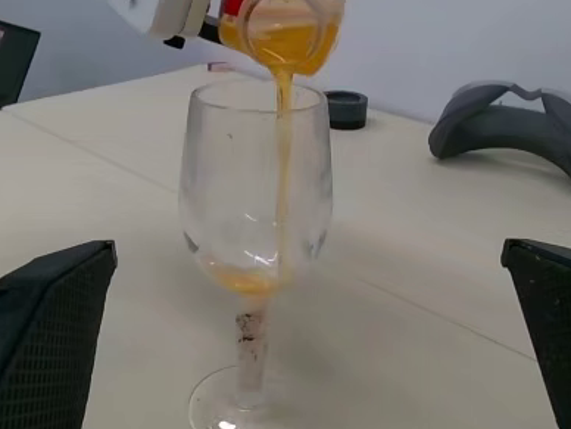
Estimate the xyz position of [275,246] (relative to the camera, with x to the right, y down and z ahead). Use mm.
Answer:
(-4, 13, 242)

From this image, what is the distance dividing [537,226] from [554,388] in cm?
46.5

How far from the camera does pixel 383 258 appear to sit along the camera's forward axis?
0.459 m

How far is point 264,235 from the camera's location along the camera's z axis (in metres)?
0.239

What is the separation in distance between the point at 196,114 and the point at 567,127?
0.456 m

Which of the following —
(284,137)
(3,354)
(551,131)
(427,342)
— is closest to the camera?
(3,354)

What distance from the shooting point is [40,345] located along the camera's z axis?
0.069 meters

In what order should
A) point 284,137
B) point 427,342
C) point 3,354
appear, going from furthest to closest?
point 427,342, point 284,137, point 3,354

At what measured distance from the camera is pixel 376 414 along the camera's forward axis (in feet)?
1.034

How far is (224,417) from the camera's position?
0.304 meters

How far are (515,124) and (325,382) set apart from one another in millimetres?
416

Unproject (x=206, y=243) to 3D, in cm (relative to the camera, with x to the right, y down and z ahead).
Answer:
(-3.3, 1.2, 24.4)

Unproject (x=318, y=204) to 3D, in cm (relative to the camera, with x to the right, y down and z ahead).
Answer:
(1.4, -0.5, 24.7)

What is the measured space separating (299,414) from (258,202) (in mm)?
137

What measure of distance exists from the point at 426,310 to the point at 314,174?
20.0 centimetres

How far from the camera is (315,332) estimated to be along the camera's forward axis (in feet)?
1.222

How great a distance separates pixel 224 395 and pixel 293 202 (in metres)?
0.136

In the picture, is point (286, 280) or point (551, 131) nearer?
point (286, 280)

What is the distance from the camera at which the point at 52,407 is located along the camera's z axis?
7.2 centimetres

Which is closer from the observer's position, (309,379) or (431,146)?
(309,379)

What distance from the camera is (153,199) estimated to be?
1.729 feet

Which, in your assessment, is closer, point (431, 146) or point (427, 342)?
point (427, 342)

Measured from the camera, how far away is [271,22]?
0.903 feet
